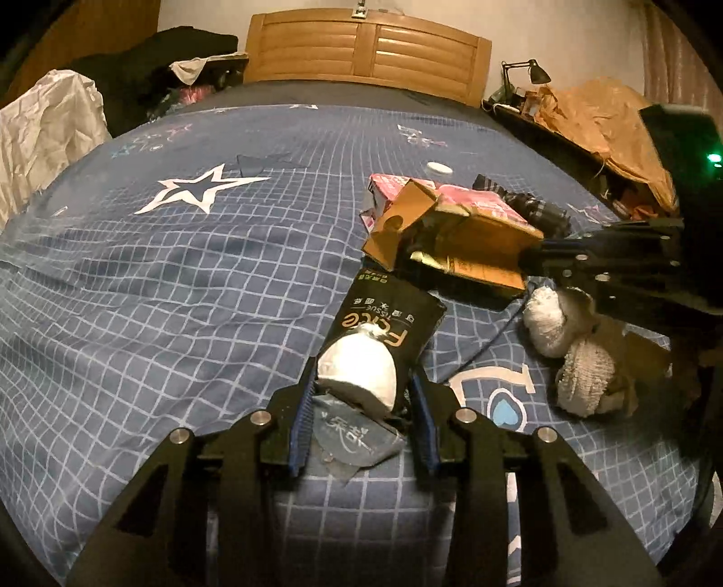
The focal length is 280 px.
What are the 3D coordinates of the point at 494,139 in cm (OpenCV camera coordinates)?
(35.1, -43.3, 60.2)

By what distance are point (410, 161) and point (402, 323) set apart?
1.088 feet

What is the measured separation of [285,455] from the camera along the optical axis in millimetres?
64

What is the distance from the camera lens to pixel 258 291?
0.151m

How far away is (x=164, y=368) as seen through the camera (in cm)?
10.5

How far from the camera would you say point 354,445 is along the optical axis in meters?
0.094

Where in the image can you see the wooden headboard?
(366,50)

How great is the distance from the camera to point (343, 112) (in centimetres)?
60.5

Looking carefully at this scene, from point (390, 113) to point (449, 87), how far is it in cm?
106.8

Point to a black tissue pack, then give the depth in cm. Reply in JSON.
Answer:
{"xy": [384, 325], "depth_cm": 10.7}

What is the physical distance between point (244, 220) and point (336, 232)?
0.072 metres

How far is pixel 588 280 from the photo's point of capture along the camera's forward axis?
109 millimetres

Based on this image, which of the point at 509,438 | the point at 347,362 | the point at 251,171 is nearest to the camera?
the point at 509,438

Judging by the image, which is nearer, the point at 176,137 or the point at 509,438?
the point at 509,438

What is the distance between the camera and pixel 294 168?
28.9 centimetres

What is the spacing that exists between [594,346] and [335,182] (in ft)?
0.871

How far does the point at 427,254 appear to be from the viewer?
0.161 meters

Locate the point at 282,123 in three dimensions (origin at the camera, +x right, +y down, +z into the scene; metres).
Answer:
(-0.170, -0.361, 0.469)

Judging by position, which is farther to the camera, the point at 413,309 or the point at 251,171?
the point at 251,171
